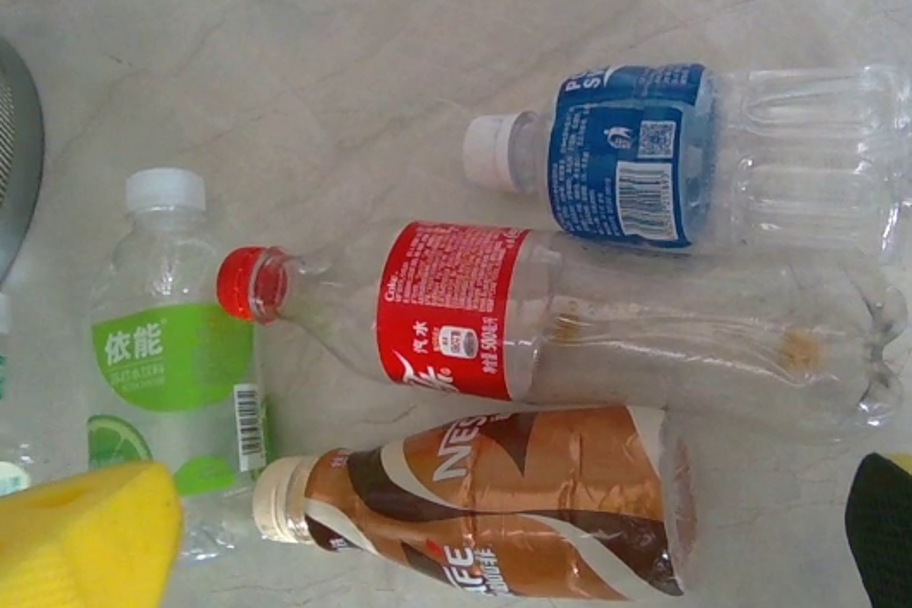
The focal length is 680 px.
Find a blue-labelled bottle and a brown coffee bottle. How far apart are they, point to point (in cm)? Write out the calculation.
Blue-labelled bottle: pixel (718, 159), depth ≈ 21.0 cm
Brown coffee bottle: pixel (494, 503), depth ≈ 21.0 cm
Gap in the image plane ≈ 12.8 cm
Depth gap = 21.0 - 21.0 = 0.0 cm
Distance = √(gap in the image plane² + depth gap²) = √(12.8² + 0.0²) = 12.8 cm
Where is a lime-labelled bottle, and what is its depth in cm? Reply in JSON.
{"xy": [171, 374], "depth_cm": 25.6}
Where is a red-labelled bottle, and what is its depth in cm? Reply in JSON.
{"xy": [615, 331], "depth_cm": 24.3}
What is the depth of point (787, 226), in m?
0.21
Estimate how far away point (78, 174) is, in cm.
35.8
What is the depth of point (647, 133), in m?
0.21
